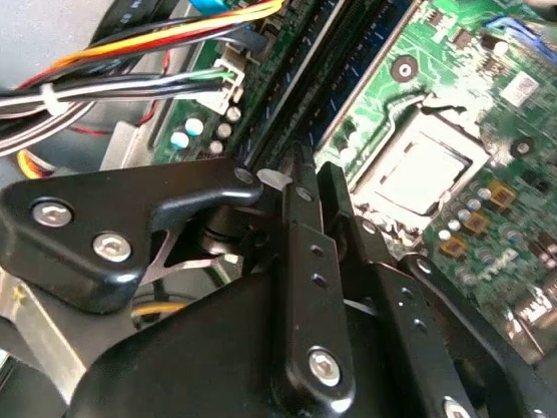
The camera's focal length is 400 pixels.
<question>Please report the distance between the lens and the point at (x=258, y=107). Use a full sentence.</question>
<answer>Looking through the camera, the point at (x=258, y=107) is about 170mm away.</answer>
<question>What's the distance between the point at (x=282, y=130) and the point at (x=205, y=209)? Use a full sentence.</question>
<answer>The distance of the point at (x=282, y=130) from the point at (x=205, y=209) is about 74mm.</answer>
<question>checking depth order, the point at (x=410, y=358) or the point at (x=282, y=130) nearer the camera? Use a full sentence.</question>
<answer>Of the point at (x=410, y=358) and the point at (x=282, y=130), nearest the camera position is the point at (x=410, y=358).</answer>
<question>Distance, the point at (x=258, y=107) to the point at (x=410, y=358)? Use a full sentence.</question>
<answer>The vector from the point at (x=258, y=107) to the point at (x=410, y=358) has a length of 123mm.</answer>
<question>Given the point at (x=390, y=317) and the point at (x=205, y=209), return the one farther from the camera. Use a full sentence.</question>
<answer>Out of the point at (x=390, y=317) and the point at (x=205, y=209), the one further from the camera is the point at (x=205, y=209).</answer>
